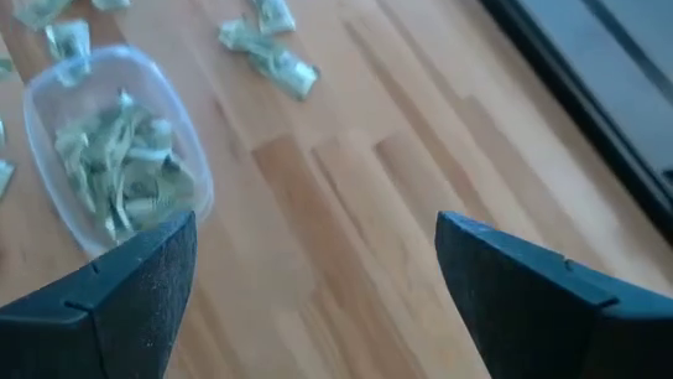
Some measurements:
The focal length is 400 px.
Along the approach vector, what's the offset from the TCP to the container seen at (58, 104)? around 0.215 m
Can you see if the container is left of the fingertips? yes
